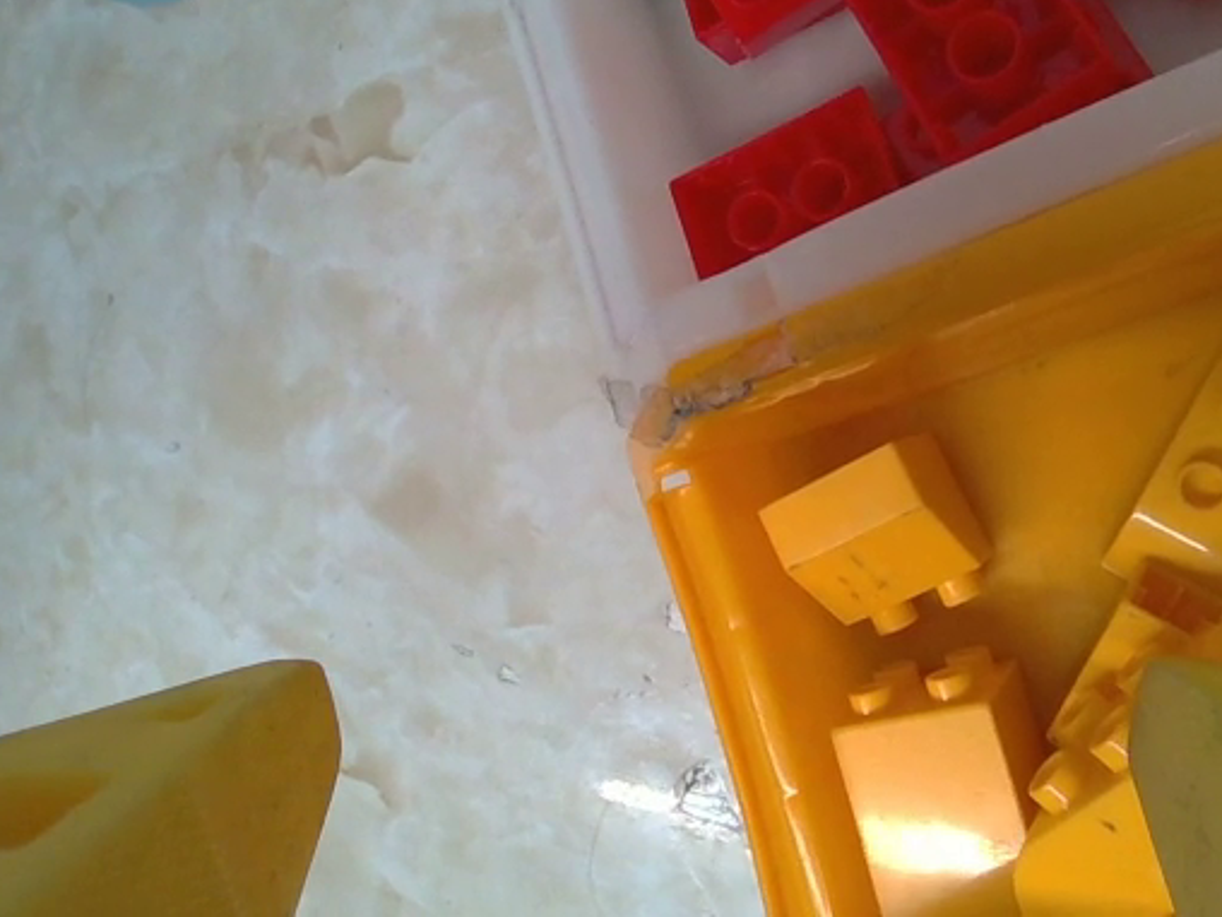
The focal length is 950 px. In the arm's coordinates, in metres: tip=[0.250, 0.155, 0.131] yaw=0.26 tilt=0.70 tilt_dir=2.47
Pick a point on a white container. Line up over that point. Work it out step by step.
White container: pixel (573, 121)
Where the gripper would land: (966, 571)
Error right in the image ≈ -0.076 m
Error up in the image ≈ 0.095 m
Image right, in the arm's axes = (cos(yaw), sin(yaw)) = (cos(0.26), sin(0.26)) = (0.966, 0.257)
Image up, in the arm's axes = (-sin(yaw), cos(yaw)) = (-0.257, 0.966)
Move = error right · image right + error up · image up = -0.076 · (0.966, 0.257) + 0.095 · (-0.257, 0.966) = (-0.098, 0.072) m
New position = tip + move = (0.250, 0.155) + (-0.098, 0.072) = (0.152, 0.227) m
Length of the move = √((-0.098)² + 0.072²) = 0.122 m
Lined up before moving (within 0.02 m)? 0.122 ≥ 0.02, so no
